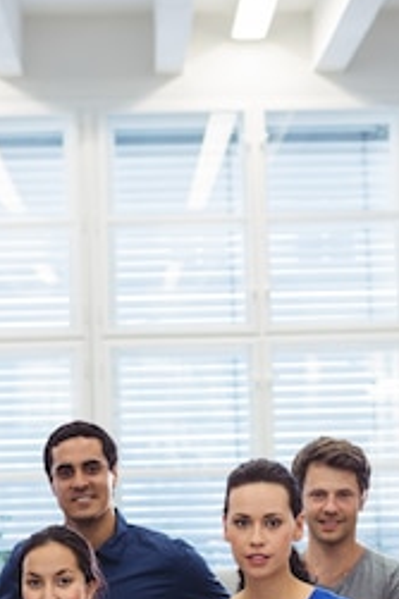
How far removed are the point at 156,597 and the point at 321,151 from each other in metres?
5.31

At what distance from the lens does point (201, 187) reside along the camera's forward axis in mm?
7685

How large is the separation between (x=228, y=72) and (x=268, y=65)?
9.9 inches

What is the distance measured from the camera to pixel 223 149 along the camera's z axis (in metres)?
7.69

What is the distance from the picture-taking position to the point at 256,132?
7.58 metres

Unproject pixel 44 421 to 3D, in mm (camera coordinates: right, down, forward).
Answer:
(-955, 751, 7475)

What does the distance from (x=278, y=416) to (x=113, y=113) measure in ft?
6.96

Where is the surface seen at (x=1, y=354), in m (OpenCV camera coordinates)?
(-1.22, 0.34, 7.48)

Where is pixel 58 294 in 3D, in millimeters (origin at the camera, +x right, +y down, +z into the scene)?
(-871, -26, 7557)

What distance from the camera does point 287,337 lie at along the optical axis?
24.8 ft

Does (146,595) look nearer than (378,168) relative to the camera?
Yes

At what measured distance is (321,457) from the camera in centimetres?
268

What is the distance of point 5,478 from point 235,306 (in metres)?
1.76

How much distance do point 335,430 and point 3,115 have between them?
280cm

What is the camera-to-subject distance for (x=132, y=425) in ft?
24.7

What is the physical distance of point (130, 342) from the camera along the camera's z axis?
7495 millimetres

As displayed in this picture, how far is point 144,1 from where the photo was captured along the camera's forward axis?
7.39 metres

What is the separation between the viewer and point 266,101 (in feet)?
24.9

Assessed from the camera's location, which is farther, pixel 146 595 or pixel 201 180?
pixel 201 180

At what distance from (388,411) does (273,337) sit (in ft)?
2.78

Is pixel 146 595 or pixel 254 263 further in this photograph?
pixel 254 263
